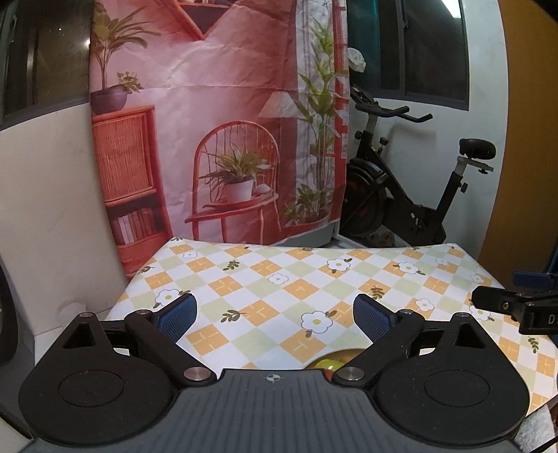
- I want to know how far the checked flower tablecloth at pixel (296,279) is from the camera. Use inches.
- approximately 22.3 in
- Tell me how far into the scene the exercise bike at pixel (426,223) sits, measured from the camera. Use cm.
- approximately 122.9 cm
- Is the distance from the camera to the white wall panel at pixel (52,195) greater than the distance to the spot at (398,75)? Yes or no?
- no
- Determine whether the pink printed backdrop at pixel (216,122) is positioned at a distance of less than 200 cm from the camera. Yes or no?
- yes
